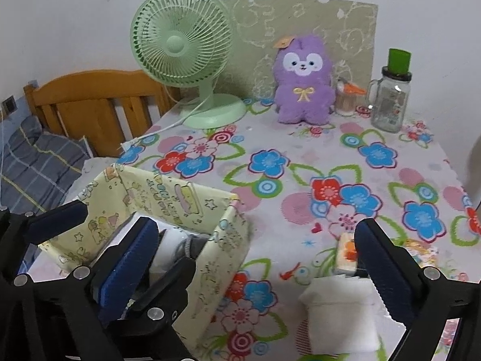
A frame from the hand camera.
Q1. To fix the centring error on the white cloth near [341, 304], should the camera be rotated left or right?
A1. Right.

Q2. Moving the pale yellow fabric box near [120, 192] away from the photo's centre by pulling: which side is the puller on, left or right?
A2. Left.

